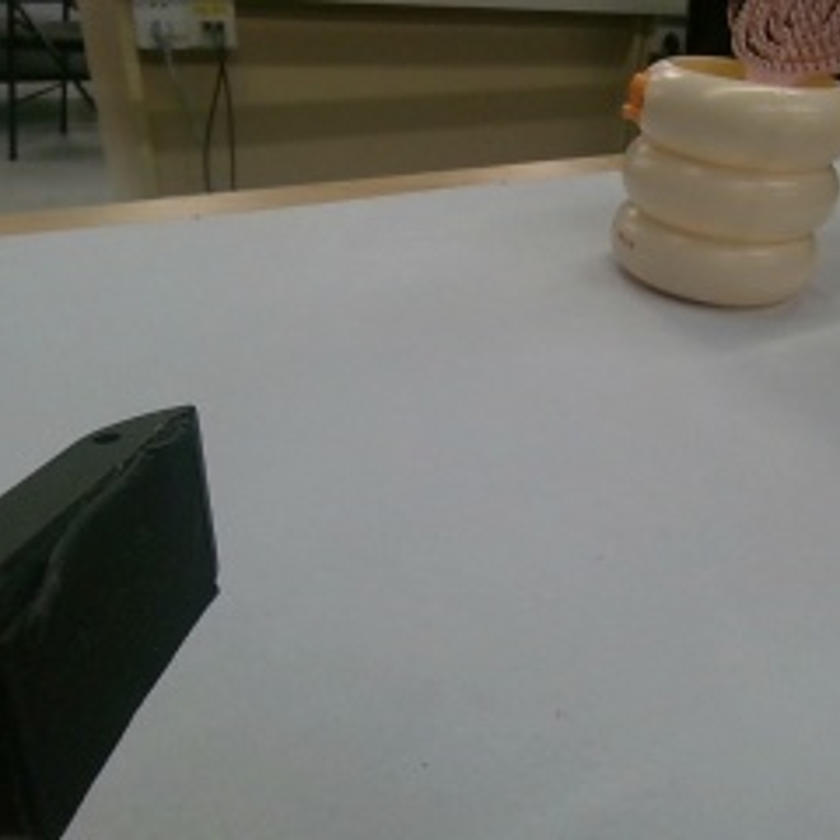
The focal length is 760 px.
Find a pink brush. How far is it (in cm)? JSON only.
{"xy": [799, 40], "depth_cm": 32.0}
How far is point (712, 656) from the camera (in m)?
0.189
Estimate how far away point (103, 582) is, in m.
0.069
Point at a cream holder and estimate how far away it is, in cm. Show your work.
Position in the image: (729, 166)
Edges: (710, 303), (750, 83)
Span in the image = √((750 − 710)² + (303 − 83)²) = 224 px
Physical span ≈ 9.6 cm
Distance = focal length × physical span / span in the image = 760 × 9.6 / 224 = 32.6 cm
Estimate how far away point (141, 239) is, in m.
0.381
